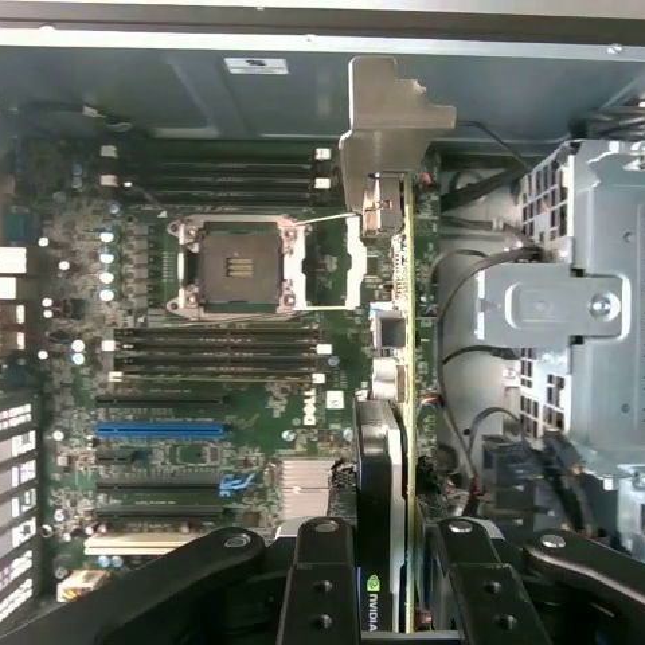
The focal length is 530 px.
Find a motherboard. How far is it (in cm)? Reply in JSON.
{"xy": [219, 319], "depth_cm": 37.7}
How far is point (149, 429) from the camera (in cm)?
37.7
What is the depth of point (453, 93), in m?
0.292
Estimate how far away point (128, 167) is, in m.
0.370
